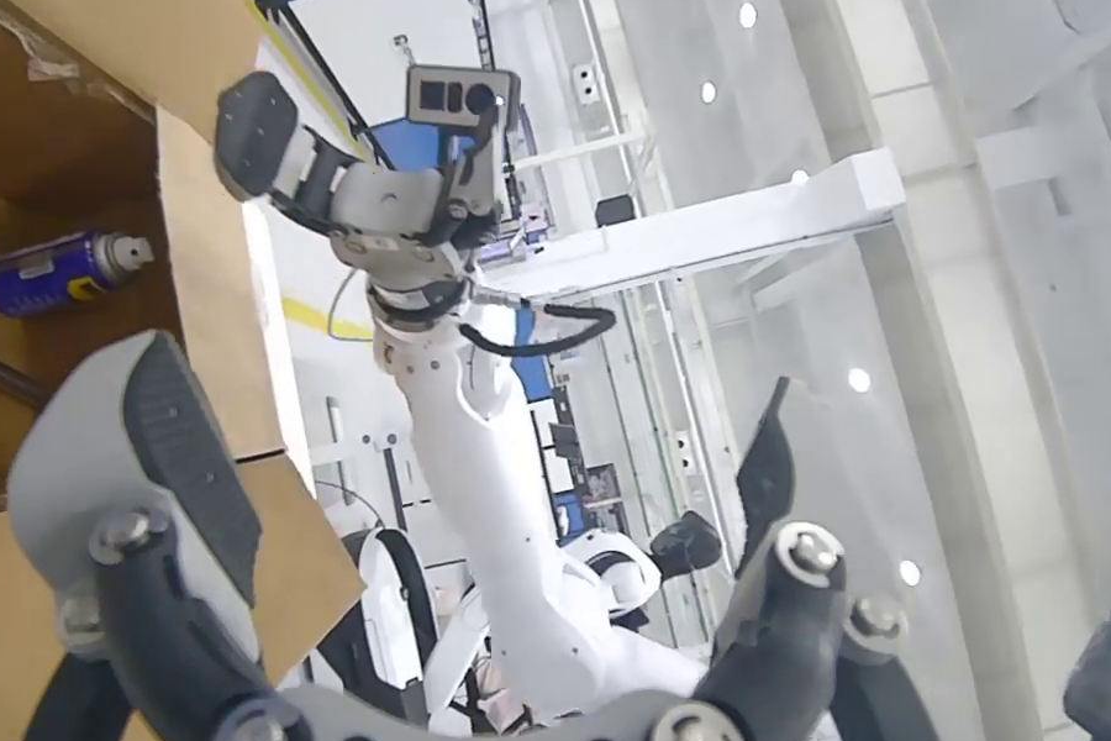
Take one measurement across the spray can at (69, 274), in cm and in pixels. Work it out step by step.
Actual size ≈ 4.3 cm
Endpoints: (59, 239), (78, 301)
Size in the image = √((78 − 59)² + (301 − 239)²) = 65 px
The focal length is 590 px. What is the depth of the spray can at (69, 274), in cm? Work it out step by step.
Distance = focal length × actual size ÷ size in the image = 590 × 4.3 ÷ 65 = 39.0 cm
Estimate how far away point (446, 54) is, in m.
3.604
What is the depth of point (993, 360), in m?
4.208
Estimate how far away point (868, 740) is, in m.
0.069
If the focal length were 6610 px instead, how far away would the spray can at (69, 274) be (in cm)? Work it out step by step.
Distance = focal length × actual size ÷ size in the image = 6610 × 4.3 ÷ 65 = 437.3 cm
